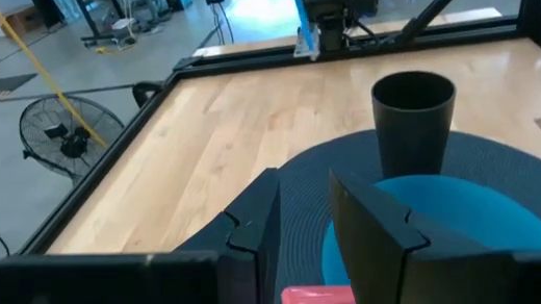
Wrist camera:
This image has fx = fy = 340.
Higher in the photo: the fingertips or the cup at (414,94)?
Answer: the cup at (414,94)
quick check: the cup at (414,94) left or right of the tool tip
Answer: right
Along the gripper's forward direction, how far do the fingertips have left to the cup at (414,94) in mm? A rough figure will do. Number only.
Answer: 244
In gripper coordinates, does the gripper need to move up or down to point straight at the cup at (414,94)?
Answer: down
